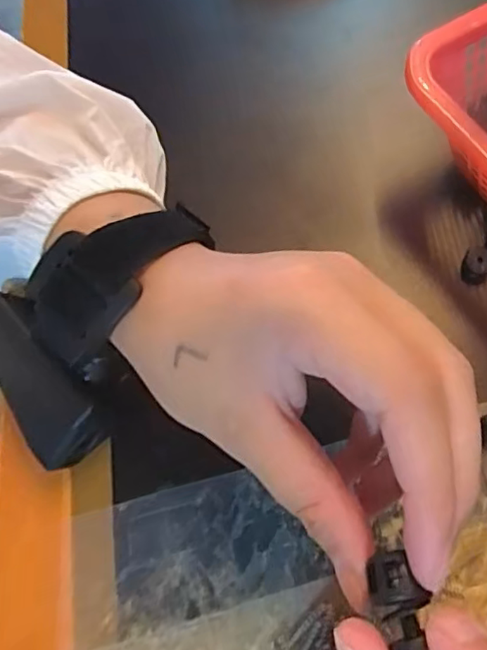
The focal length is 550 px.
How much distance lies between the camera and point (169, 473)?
0.254 meters

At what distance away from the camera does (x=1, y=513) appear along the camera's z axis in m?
0.262

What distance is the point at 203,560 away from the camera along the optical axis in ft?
0.801

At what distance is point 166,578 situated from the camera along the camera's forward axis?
0.805 ft

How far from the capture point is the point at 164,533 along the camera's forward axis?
0.250 m

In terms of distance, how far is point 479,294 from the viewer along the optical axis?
0.892 ft

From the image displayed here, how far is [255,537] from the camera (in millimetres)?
243

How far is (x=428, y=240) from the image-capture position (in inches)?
11.99
